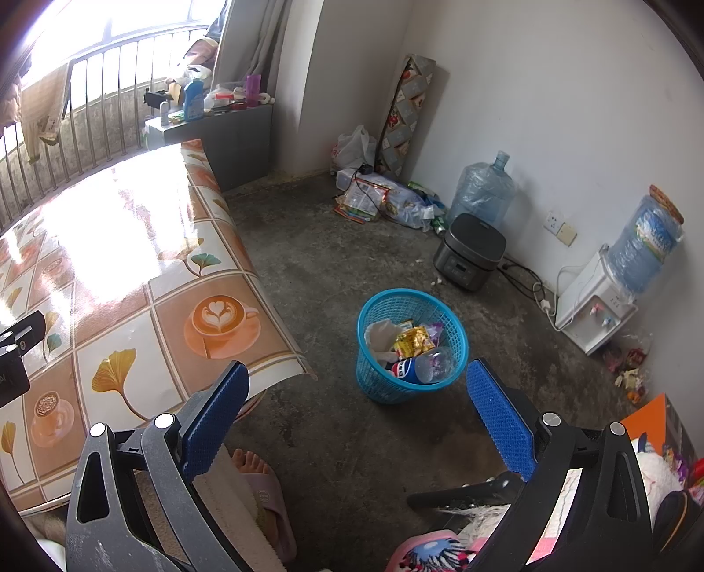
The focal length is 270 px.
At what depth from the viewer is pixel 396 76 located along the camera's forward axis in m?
1.206

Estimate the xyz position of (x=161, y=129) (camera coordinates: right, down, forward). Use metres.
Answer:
(-0.787, -0.637, 0.709)

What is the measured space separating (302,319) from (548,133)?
1312mm

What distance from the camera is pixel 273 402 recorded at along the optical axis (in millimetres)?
599

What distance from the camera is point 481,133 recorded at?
3.600 ft

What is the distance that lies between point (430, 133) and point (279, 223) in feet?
3.162

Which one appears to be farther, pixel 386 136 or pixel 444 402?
pixel 386 136

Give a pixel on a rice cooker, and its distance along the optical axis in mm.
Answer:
[468,251], 881 mm

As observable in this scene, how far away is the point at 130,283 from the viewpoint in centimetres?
19.3

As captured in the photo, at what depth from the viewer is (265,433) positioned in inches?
21.38

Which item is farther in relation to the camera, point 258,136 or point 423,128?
point 423,128

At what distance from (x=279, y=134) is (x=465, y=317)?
4.170ft

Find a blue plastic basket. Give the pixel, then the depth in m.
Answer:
[411, 347], 0.577 m

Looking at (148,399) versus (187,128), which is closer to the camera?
(148,399)

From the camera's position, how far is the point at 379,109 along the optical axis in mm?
1347

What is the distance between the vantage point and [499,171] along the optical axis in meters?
1.004

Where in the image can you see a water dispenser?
[598,303]

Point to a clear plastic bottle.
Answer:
[434, 365]

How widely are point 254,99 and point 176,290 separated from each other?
1.212m

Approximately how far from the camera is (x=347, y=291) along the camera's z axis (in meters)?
0.886

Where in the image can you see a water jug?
(482, 191)

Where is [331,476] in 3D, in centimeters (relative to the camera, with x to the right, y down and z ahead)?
(-6.6, 42.4, 50.7)
